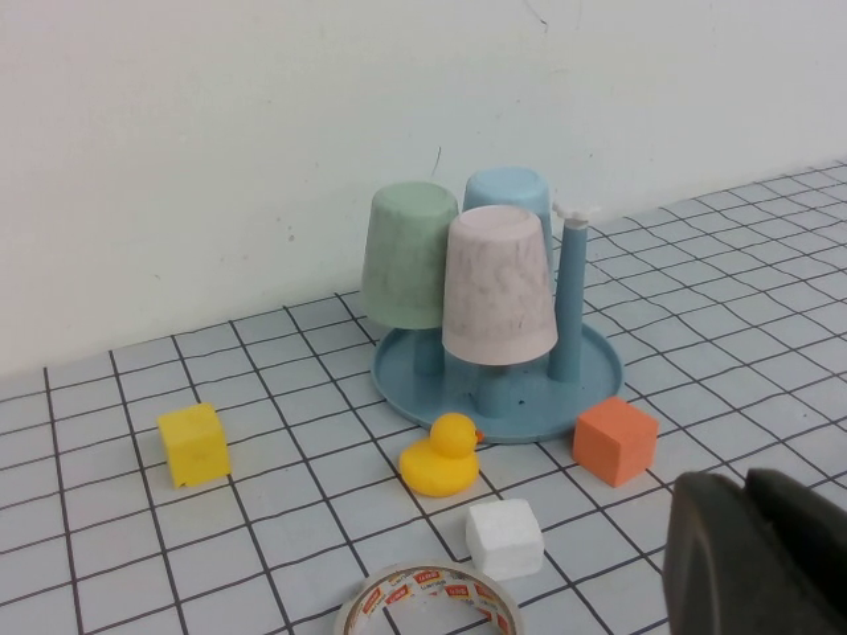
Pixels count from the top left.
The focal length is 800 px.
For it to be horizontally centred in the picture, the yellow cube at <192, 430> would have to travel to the right.
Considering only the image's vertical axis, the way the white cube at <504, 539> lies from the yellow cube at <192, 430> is down.
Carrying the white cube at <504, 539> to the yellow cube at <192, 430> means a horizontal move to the left in the frame.
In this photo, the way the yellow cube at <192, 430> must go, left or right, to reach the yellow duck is right.
